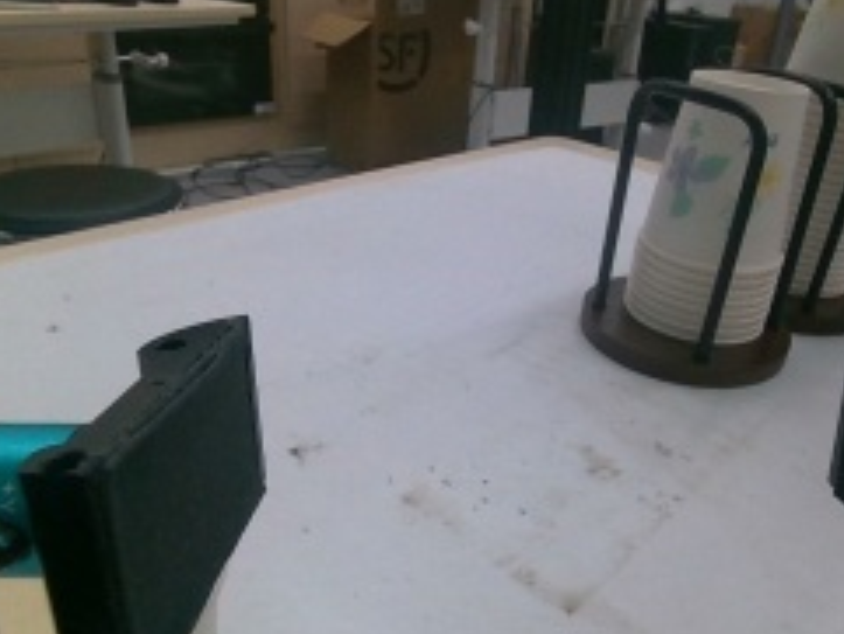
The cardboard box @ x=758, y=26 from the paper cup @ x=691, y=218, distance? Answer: 452.9 centimetres
